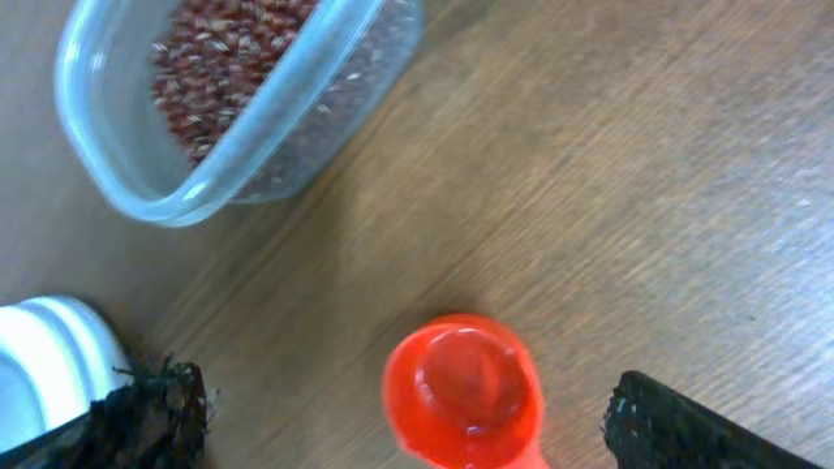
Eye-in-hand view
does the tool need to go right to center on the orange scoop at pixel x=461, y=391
yep
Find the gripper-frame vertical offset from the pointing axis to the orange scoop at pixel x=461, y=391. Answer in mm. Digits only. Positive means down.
65
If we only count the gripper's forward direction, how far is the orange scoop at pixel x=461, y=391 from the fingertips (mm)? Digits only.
65
